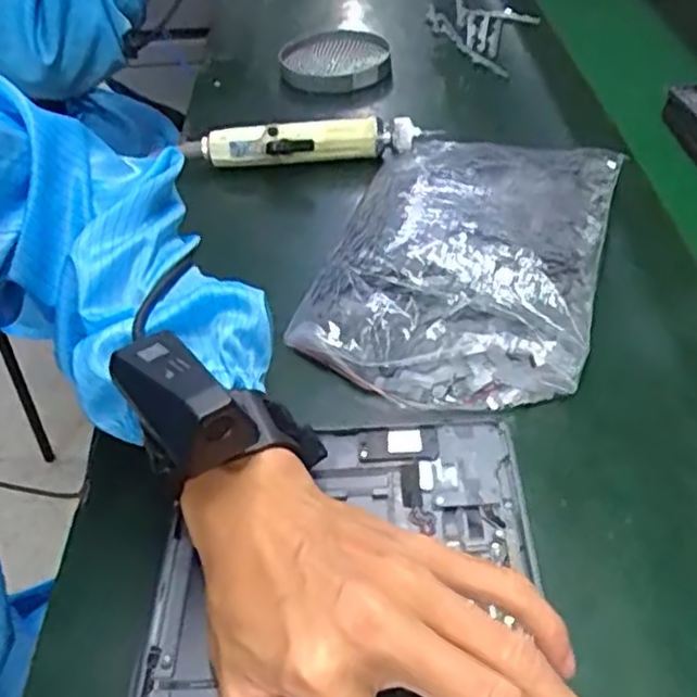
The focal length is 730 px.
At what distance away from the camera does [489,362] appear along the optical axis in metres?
0.439

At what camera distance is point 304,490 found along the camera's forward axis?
0.309m

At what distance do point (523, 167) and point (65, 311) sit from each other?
36.0 centimetres

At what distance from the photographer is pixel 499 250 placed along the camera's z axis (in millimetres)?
486

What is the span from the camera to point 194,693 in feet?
0.975

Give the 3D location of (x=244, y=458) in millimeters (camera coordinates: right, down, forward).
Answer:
(-45, 48, 316)

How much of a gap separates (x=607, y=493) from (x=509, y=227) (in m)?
0.197

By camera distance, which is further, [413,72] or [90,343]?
[413,72]

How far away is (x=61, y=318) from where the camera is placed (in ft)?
1.207

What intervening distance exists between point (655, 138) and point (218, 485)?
544mm

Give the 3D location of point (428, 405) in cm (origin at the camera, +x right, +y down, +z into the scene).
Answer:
(4.6, 3.3, 42.5)

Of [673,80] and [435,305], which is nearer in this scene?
[435,305]

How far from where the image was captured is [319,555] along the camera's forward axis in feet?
0.901

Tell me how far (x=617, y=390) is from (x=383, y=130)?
12.21 inches

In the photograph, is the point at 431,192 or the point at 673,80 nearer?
the point at 431,192

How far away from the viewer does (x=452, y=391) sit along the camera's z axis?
0.439 metres

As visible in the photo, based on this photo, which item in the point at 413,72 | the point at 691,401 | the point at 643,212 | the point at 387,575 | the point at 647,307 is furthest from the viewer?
the point at 413,72

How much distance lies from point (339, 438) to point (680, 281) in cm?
28.1

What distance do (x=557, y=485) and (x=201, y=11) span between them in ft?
3.757

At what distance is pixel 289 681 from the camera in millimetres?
245

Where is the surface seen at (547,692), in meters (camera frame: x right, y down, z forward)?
(0.069, 0.118, 0.252)

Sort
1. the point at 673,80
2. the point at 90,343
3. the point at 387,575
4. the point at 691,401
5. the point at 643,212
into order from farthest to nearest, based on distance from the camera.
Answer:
the point at 673,80, the point at 643,212, the point at 691,401, the point at 90,343, the point at 387,575

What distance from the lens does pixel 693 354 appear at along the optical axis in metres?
0.457
